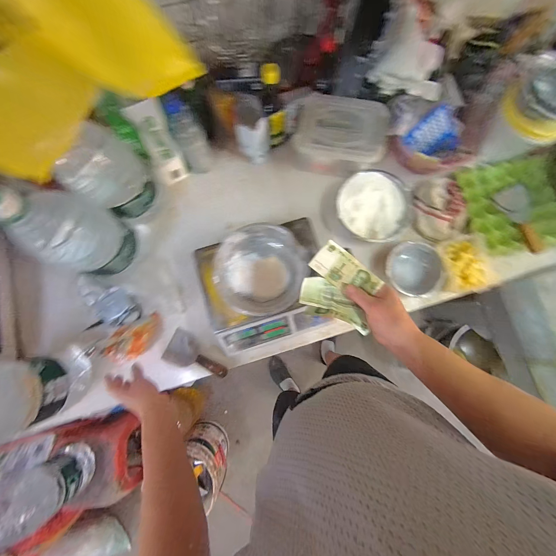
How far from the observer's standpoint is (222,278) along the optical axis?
60.3 cm

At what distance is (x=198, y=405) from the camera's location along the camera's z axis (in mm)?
1399

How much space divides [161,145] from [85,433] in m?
1.217

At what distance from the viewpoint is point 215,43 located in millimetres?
556

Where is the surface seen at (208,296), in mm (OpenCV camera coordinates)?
(-180, 48, 623)

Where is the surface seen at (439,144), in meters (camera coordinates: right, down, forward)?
(0.490, -0.404, 0.728)

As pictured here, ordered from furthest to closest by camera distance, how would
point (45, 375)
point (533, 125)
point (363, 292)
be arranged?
point (533, 125), point (45, 375), point (363, 292)

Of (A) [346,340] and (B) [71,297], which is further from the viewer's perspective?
(A) [346,340]

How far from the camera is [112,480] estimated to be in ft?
3.186

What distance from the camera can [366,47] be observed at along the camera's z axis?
1.815ft

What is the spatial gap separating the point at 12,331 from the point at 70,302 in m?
0.158

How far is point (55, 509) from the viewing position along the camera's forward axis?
80.2 cm

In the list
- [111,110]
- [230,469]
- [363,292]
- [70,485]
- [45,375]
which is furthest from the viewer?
[230,469]

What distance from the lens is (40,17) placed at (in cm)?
15.7

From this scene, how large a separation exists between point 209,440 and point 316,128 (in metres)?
1.422

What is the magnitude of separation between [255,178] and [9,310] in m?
0.840

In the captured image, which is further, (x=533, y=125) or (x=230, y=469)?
(x=230, y=469)

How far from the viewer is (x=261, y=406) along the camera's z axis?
145.6 cm

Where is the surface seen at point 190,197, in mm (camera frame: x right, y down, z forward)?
(-279, -257, 770)

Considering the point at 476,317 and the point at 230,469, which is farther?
the point at 230,469

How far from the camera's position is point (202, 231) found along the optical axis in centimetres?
78.4

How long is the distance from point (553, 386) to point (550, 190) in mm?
591

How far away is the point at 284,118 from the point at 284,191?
8.13 inches
